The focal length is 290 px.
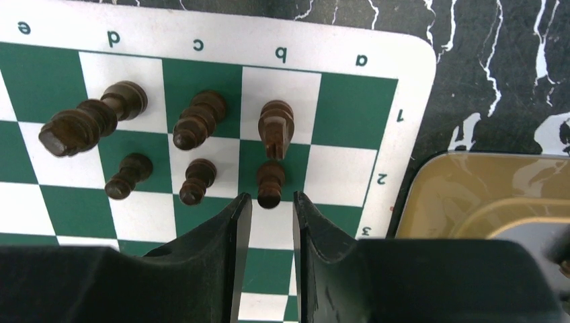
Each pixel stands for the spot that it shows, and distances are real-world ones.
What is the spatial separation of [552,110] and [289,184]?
0.143 metres

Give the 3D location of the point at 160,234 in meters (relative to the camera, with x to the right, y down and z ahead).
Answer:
(-0.077, 0.043, 0.179)

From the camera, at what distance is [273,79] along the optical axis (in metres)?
0.139

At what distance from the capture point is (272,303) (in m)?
0.210

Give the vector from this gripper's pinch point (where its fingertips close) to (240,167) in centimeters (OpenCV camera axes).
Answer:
(-1.7, -1.6, 1.0)

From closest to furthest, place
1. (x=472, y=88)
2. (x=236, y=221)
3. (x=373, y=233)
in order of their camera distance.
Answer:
(x=236, y=221) < (x=472, y=88) < (x=373, y=233)

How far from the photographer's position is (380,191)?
6.64 inches

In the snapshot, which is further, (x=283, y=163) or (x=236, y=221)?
(x=283, y=163)

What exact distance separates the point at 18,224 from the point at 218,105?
0.148m

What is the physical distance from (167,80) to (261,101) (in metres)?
0.046

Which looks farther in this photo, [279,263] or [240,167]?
[279,263]

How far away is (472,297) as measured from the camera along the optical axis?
0.030 meters

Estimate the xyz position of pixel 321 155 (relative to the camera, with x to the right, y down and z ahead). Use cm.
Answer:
(1.9, -0.5, 15.7)

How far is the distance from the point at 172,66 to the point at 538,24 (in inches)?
6.64

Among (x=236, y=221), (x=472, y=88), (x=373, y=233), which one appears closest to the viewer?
(x=236, y=221)

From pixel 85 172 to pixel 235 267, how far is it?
105 mm

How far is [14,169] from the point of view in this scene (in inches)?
6.16

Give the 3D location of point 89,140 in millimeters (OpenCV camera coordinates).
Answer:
(-70, -9, 103)

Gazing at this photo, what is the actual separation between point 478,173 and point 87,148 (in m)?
0.169

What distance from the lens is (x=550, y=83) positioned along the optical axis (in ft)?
0.471

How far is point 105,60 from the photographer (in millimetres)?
133

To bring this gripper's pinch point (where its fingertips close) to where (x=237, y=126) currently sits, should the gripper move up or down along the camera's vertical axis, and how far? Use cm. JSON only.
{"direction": "up", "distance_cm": 3.7}

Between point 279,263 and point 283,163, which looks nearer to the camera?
point 283,163

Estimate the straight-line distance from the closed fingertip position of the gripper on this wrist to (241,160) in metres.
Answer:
0.027

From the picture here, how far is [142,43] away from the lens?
130mm

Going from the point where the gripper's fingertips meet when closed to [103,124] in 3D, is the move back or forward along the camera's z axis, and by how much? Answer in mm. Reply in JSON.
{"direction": "back", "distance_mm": 39}

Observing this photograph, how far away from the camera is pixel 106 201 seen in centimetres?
16.7
